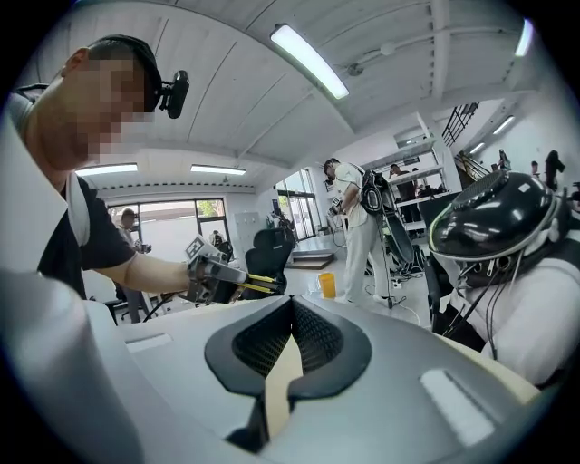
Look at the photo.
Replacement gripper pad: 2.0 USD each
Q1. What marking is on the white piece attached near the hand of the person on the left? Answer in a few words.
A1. A black-and-white square marker pattern

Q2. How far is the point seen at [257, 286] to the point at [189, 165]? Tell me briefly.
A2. About 3.45 m apart.

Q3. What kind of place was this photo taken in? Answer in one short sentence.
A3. It was taken in a large indoor workshop or lab with a white ceiling and strip lights.

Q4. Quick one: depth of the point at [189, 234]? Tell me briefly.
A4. Looks like 3.50 m.

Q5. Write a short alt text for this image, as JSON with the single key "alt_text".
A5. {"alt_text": "Fisheye view of a bright workshop with a person wearing a head-mounted device on the left and a shiny black robot head on the right"}

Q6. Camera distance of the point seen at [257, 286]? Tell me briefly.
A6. Somewhere near 0.23 m.

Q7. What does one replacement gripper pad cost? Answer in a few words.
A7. 2.0 USD

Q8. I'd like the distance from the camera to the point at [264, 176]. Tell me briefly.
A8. 4.17 m or so.

